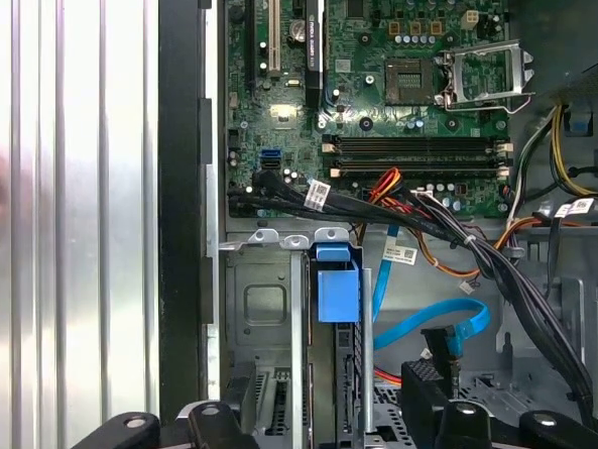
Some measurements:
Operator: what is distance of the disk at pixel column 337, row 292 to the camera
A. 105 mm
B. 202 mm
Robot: B.
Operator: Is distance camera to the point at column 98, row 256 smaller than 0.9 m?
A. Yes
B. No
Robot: A.
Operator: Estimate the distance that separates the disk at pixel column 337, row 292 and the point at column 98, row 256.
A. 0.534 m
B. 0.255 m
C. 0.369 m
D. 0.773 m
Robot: B.
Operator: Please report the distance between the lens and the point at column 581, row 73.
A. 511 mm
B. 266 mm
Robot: B.
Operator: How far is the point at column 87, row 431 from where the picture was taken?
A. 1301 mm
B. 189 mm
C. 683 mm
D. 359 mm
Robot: D.
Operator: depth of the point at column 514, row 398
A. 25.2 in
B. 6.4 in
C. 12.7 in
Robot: C.
